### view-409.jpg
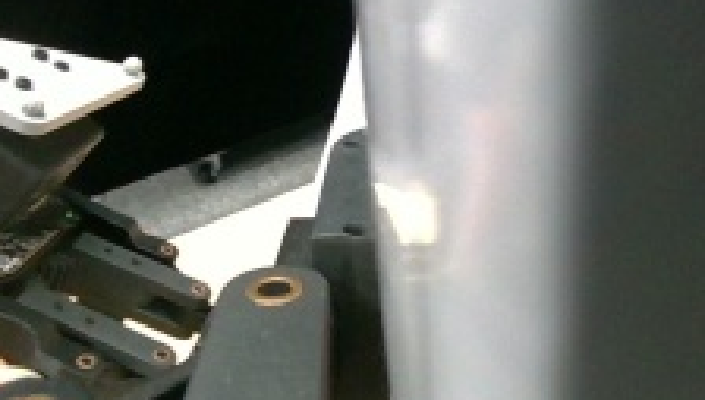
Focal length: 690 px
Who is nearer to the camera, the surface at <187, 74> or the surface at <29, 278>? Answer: the surface at <29, 278>
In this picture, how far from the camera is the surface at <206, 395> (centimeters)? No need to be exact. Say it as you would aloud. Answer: seven centimetres
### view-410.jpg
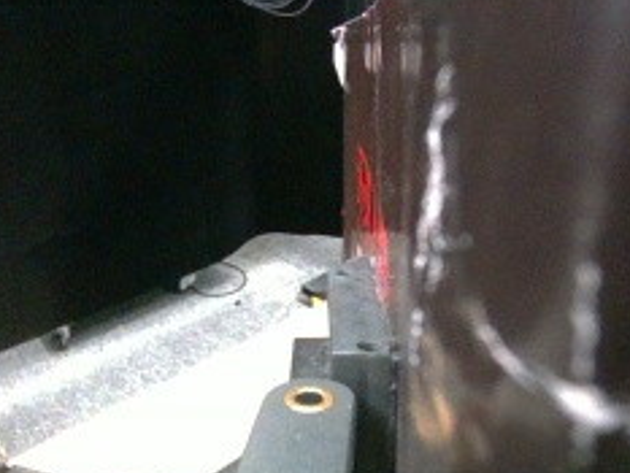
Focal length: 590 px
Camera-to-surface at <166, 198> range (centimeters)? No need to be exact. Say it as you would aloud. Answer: one hundred fifty-five centimetres
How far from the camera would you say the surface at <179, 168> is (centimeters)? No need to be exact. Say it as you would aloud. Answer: one hundred fifty-four centimetres
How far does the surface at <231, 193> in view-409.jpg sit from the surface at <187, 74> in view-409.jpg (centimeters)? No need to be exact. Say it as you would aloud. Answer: thirty-two centimetres
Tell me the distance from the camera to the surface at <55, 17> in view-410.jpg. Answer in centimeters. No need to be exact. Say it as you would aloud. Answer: one hundred twenty-one centimetres
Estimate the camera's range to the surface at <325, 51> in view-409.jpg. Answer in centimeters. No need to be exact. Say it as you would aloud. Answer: one hundred fifty centimetres
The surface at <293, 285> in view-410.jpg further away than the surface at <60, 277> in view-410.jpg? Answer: yes
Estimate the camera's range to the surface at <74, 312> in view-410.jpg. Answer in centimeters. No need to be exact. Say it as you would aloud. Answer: one hundred fifty-one centimetres
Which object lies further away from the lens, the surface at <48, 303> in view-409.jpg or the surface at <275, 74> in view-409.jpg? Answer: the surface at <275, 74> in view-409.jpg
